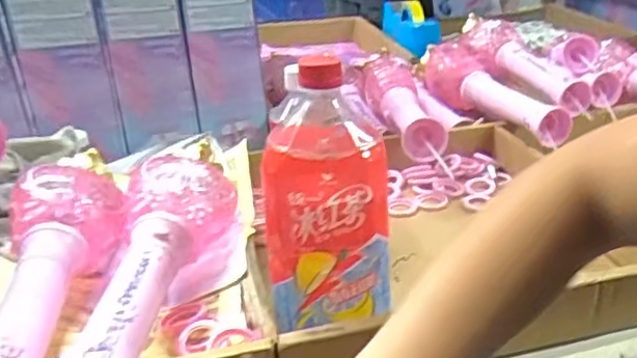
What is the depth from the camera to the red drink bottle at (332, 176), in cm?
48.9
